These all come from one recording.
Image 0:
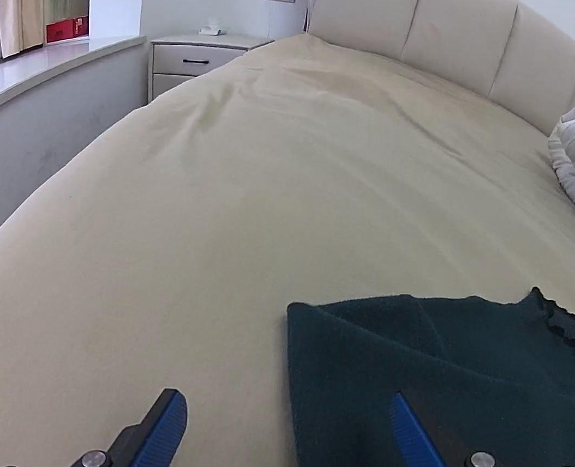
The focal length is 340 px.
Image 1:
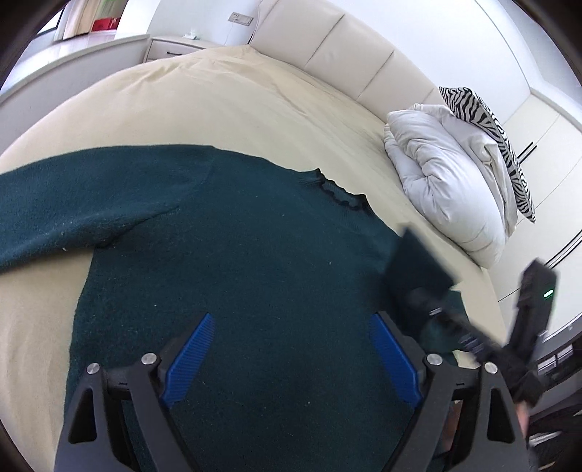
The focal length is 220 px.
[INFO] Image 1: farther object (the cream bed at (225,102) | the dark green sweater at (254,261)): cream bed
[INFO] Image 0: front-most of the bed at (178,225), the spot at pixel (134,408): spot at pixel (134,408)
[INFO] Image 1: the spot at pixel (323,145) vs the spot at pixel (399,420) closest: spot at pixel (399,420)
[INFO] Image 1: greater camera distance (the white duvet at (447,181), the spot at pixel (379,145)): spot at pixel (379,145)
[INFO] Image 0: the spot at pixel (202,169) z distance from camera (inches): 10.9
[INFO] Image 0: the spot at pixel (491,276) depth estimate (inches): 10.0
